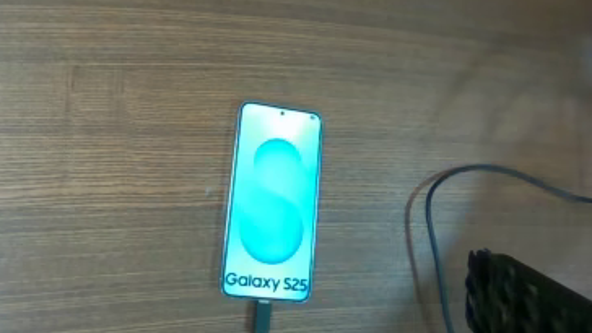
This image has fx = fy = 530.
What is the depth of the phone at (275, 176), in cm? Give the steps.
Physical size ≈ 14.3 cm
Edges: (265, 297), (281, 108)
Size in pixels = √((281 - 265)² + (297 - 108)²) = 190 px
Distance from the camera = focal length · physical size / size in pixels = 530 · 14.3 / 190 = 39.9 cm
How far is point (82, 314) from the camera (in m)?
0.356
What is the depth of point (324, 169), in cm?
43.0
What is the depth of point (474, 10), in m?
0.512
